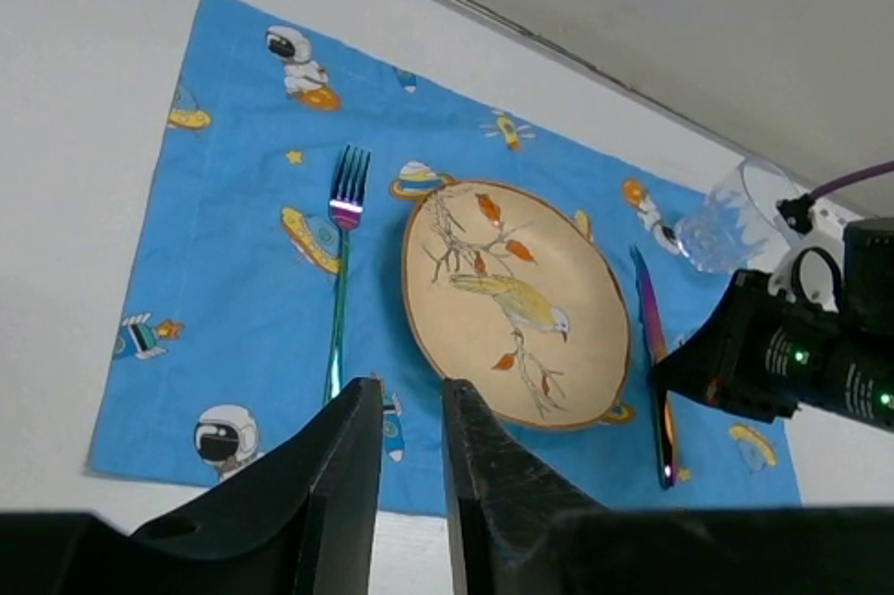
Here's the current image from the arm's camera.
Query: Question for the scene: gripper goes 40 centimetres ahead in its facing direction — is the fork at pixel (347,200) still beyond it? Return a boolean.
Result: false
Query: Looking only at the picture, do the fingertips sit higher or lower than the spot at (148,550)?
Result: higher
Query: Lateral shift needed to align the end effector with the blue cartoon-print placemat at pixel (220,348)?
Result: left 11.6 centimetres
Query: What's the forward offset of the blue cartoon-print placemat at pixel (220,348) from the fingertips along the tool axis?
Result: approx. 16.0 centimetres
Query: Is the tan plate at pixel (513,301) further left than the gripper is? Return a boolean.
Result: false
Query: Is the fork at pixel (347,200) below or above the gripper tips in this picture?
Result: above
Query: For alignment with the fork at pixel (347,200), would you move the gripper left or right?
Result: left
